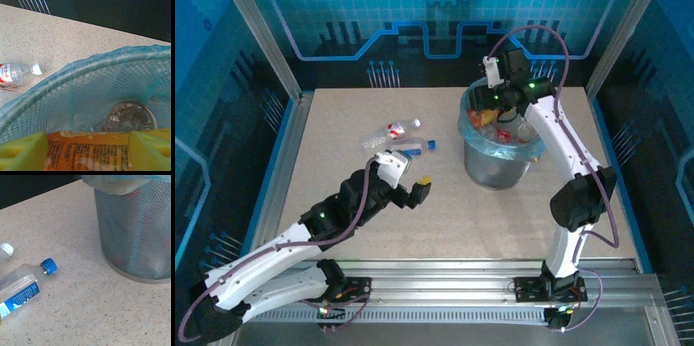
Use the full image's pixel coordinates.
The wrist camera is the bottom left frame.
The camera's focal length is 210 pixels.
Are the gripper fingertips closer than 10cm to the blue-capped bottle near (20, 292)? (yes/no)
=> no
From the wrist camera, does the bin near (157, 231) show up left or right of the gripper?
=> It's right for the bin near (157, 231).
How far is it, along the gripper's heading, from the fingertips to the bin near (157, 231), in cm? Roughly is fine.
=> Estimated 21cm.
